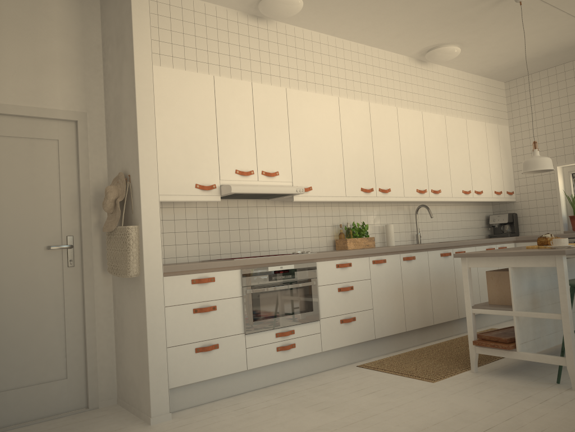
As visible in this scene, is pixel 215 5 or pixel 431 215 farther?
pixel 431 215

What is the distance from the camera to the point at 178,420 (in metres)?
3.01

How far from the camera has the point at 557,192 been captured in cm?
588

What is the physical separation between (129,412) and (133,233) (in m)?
1.19

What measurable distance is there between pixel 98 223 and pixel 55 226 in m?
0.27

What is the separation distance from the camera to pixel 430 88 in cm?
542

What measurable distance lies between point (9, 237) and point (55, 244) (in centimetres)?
28

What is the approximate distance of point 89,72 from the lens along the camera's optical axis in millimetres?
3545

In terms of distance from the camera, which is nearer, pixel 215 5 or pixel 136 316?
pixel 136 316

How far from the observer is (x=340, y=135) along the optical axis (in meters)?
4.52

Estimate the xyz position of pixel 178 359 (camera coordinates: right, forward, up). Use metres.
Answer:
(-0.69, 3.15, -0.93)

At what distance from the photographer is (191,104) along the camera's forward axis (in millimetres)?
3633

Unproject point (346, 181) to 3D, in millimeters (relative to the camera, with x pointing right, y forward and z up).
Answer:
(537, 4511, 275)

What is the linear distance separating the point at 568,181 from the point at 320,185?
11.3 feet

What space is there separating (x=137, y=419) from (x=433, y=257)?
3.02 meters

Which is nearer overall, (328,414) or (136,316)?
(328,414)

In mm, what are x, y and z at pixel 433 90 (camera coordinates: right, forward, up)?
(1593, 5445, 1332)

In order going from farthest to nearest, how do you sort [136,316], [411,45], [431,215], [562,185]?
[562,185]
[431,215]
[411,45]
[136,316]

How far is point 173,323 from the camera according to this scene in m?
3.16

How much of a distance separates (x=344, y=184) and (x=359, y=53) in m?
1.32

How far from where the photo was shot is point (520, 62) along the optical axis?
5647 millimetres

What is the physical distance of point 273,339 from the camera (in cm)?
360

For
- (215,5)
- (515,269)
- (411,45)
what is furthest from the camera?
(411,45)
